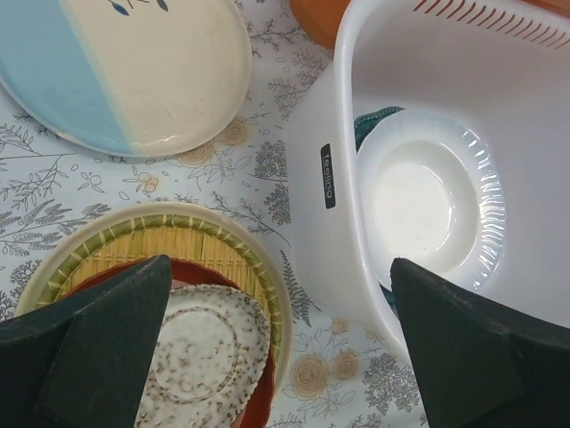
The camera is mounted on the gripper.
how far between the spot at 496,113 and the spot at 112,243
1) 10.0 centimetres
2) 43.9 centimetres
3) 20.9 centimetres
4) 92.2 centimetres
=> 2
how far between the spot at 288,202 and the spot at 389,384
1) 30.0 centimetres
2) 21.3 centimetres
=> 2
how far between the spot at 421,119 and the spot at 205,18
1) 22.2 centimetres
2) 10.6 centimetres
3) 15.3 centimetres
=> 1
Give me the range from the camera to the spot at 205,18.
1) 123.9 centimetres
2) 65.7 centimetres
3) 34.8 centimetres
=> 3
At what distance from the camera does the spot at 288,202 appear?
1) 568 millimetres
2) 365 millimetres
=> 2
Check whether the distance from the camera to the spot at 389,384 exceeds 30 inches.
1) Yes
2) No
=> 2
